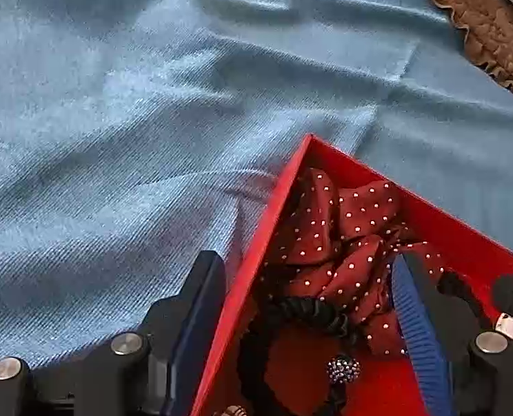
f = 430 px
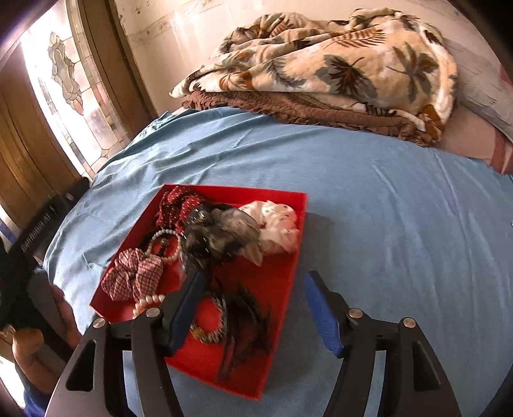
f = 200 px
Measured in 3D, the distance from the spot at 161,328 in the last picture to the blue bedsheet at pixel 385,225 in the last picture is 276 mm.
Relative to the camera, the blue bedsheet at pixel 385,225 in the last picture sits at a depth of 229 mm.
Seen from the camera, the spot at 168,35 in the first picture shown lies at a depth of 237 mm.
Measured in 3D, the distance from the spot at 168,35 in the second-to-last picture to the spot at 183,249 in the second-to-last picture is 134 mm.
